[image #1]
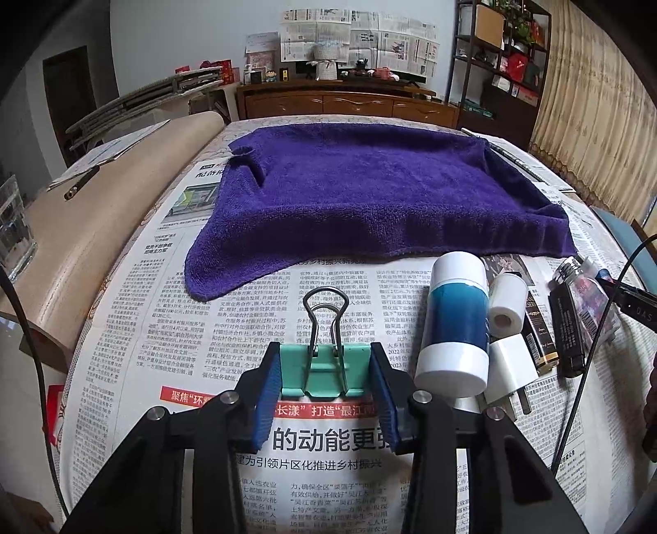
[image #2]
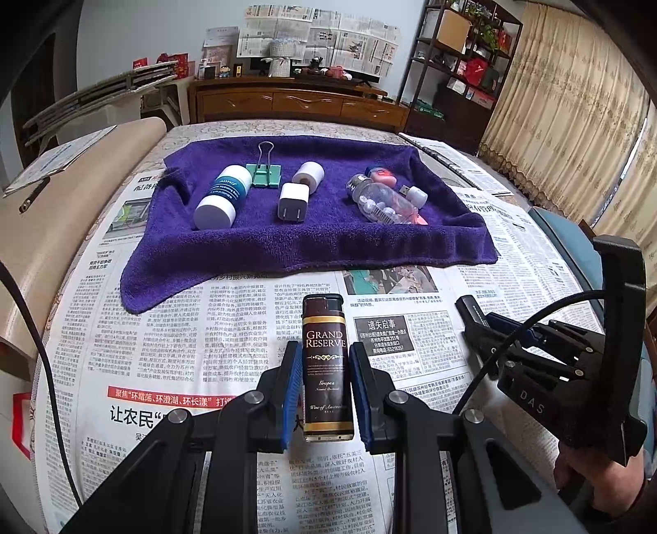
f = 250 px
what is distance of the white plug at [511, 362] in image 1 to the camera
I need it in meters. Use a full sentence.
The estimated depth of the white plug at [511, 362] in image 1 from the camera is 0.095 m.

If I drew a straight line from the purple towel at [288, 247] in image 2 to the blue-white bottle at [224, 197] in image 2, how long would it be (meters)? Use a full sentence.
The actual distance between the purple towel at [288, 247] in image 2 and the blue-white bottle at [224, 197] in image 2 is close to 0.076 m.

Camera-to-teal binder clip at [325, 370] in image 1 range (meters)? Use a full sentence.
Measured from the camera, the teal binder clip at [325, 370] in image 1 is 0.110 m away.

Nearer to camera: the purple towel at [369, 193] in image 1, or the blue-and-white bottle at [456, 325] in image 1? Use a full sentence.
From the camera's viewpoint, the closer of the purple towel at [369, 193] in image 1 and the blue-and-white bottle at [456, 325] in image 1 is the blue-and-white bottle.

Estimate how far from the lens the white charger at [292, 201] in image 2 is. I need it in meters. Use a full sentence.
The estimated depth of the white charger at [292, 201] in image 2 from the camera is 0.217 m.

